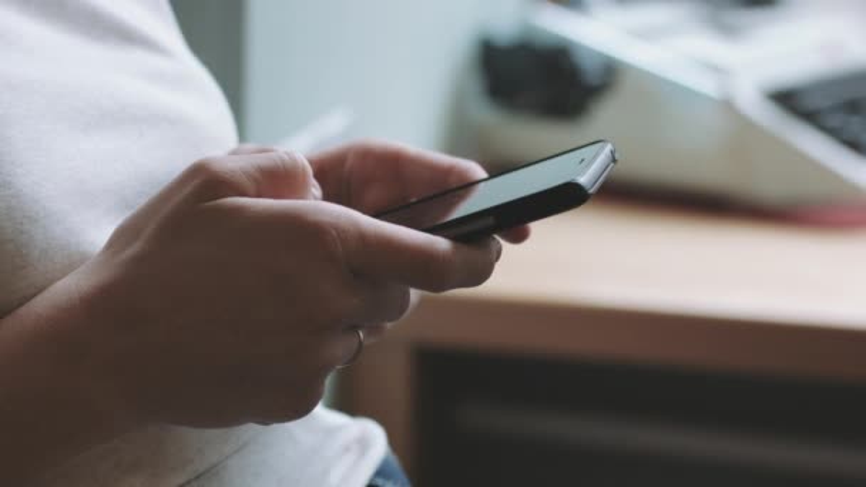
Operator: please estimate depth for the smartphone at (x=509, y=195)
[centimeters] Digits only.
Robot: 60.9
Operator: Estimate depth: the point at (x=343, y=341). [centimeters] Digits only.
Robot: 57.4
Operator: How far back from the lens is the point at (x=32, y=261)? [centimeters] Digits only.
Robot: 58.2
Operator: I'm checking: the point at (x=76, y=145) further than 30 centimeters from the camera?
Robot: Yes.
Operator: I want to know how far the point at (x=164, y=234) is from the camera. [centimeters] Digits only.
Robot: 56.0
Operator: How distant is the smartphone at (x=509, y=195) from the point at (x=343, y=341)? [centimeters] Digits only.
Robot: 8.6
